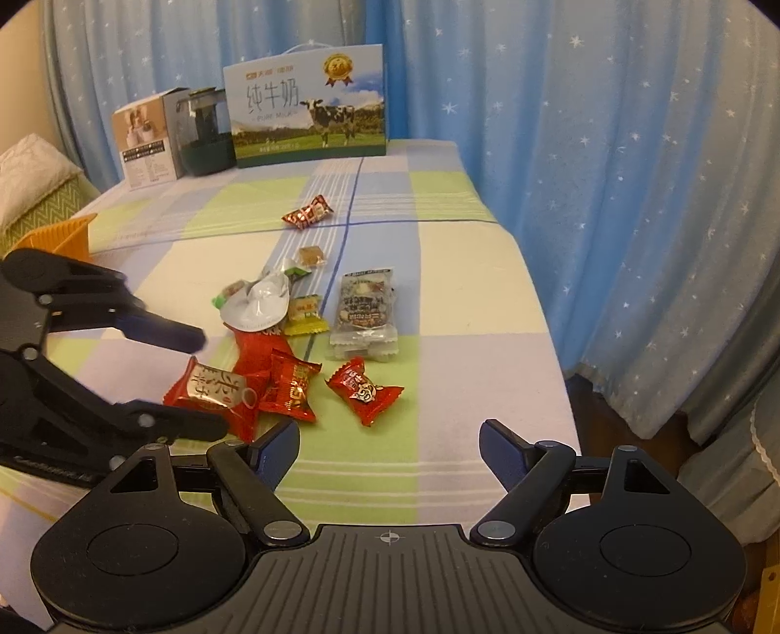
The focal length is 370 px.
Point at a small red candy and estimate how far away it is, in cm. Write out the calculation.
Location: (369, 399)
Edge pixels: (341, 366), (386, 409)
Size in pixels = sqrt((386 - 341)**2 + (409 - 366)**2) = 62 px
Real size ~ 3.7 cm
Depth = focal length * real size / size in pixels = 370 * 3.7 / 62 = 22.1 cm
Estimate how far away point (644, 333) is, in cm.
85.8
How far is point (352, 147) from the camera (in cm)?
56.2
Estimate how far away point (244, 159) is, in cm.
56.8
